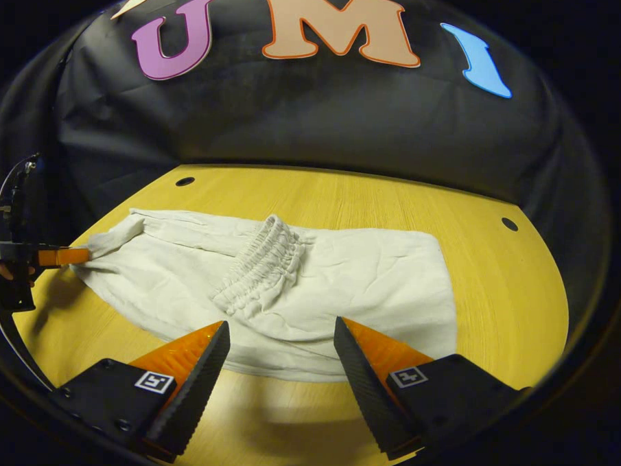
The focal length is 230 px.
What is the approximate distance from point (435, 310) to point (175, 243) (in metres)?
0.409

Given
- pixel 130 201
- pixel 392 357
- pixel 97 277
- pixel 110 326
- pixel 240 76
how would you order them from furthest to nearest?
pixel 130 201 > pixel 240 76 > pixel 97 277 > pixel 110 326 > pixel 392 357

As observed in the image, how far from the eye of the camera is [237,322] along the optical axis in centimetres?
20.3

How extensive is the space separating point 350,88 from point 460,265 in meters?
0.454

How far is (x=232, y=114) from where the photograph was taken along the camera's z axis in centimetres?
47.1

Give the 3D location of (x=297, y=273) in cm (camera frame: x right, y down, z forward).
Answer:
(-1.6, 5.9, 27.7)

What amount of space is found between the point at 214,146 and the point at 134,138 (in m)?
0.304

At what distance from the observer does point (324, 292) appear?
0.240 meters

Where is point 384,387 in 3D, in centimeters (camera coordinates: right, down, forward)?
(3.5, 7.3, 6.8)

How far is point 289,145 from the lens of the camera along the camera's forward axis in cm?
53.7

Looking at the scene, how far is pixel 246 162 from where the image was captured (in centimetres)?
62.2

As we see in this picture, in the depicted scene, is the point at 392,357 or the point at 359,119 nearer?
the point at 392,357

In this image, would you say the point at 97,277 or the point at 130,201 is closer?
the point at 97,277

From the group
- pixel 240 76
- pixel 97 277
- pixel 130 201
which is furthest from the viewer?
pixel 130 201

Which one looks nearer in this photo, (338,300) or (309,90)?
(338,300)

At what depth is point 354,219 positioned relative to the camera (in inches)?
16.03

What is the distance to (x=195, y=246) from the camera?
1.076 feet

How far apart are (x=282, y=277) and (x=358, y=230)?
14.7 centimetres

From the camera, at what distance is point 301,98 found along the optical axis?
423 millimetres

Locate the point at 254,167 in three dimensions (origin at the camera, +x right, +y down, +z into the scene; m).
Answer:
(-0.166, -0.231, 0.632)

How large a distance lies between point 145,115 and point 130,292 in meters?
0.611

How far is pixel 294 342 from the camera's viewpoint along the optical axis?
0.188m

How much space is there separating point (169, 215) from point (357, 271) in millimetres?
399
